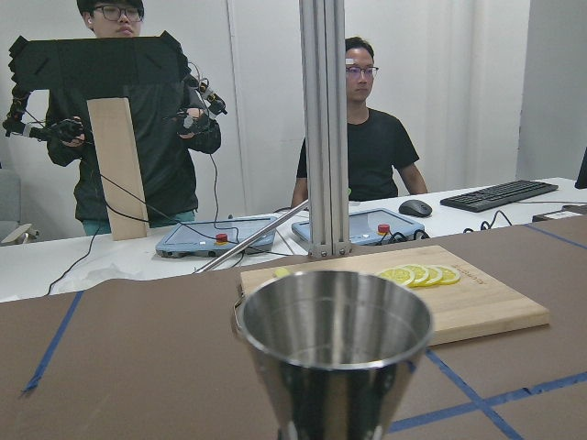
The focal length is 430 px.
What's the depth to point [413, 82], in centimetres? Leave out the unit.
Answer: 274.9
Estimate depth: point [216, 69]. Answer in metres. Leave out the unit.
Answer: 2.410
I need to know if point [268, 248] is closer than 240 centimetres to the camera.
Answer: yes
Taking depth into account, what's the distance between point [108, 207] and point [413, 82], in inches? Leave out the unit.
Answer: 86.1
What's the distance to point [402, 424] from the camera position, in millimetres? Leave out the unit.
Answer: 354
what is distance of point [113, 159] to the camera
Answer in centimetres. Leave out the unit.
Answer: 118.0
